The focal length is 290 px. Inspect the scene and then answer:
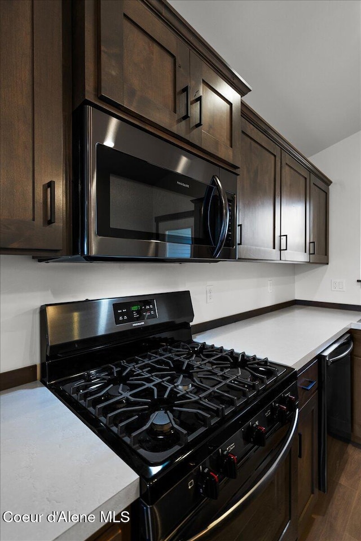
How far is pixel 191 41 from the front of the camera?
1074 mm

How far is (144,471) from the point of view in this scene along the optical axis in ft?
1.93

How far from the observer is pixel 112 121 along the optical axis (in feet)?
2.80

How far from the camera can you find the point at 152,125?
0.96 meters

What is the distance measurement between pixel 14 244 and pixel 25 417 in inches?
19.0

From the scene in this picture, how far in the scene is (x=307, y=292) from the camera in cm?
288

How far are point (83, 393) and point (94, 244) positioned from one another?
0.48 meters

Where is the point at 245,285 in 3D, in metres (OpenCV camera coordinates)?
(0.48, 0.11, 2.12)

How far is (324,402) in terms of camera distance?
1493mm

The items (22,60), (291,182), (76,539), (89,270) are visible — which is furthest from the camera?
(291,182)

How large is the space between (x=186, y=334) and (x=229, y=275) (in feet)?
2.03

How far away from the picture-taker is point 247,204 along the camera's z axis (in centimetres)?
153

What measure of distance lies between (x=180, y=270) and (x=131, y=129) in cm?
84

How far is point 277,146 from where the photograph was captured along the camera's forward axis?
182 cm

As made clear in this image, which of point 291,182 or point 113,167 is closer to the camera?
point 113,167

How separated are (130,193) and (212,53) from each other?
29.4 inches

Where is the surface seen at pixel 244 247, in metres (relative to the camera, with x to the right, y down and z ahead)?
(0.33, -0.12, 1.50)

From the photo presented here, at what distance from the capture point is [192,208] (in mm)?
1117

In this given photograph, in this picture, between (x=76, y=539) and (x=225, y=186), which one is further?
(x=225, y=186)

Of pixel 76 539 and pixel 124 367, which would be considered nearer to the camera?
pixel 76 539

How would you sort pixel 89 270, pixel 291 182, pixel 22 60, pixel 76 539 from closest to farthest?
pixel 76 539 < pixel 22 60 < pixel 89 270 < pixel 291 182

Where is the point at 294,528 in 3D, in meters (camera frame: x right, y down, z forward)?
(0.46, 1.05, 1.16)

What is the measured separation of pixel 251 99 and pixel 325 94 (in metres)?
0.57
